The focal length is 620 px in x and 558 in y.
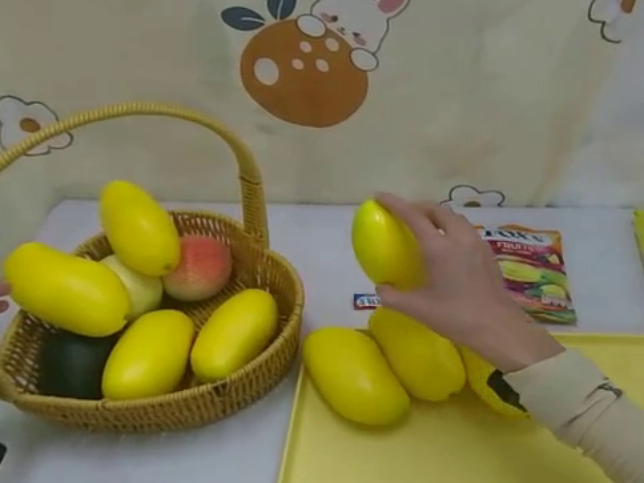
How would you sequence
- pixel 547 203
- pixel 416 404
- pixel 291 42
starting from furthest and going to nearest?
pixel 547 203 > pixel 291 42 > pixel 416 404

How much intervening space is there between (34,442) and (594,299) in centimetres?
55.8

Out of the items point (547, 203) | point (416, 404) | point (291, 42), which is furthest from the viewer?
point (547, 203)

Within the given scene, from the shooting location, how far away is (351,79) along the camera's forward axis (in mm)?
643

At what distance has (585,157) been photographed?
2.351ft

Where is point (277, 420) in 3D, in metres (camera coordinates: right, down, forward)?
(-0.038, 0.181, 0.591)

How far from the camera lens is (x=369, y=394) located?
1.859 ft

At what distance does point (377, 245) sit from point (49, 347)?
1.029 ft

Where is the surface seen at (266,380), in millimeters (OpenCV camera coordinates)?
(-47, 138, 579)

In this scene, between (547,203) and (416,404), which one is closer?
(416,404)

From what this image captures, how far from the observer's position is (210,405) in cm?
55.5

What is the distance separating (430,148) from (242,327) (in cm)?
31.0

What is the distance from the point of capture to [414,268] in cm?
47.5

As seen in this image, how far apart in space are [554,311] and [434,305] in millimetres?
259

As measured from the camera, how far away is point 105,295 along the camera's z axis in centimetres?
57.3

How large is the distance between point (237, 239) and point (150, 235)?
0.296 ft

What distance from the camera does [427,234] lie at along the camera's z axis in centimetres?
45.4

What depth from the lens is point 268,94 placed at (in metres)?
0.677

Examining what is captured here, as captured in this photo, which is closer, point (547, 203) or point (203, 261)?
point (203, 261)

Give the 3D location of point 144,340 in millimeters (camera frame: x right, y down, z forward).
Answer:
(-151, 96, 587)

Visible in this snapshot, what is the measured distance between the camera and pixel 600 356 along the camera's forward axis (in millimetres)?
547

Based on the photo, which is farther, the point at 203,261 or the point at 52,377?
the point at 203,261

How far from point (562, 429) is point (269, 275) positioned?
1.133ft
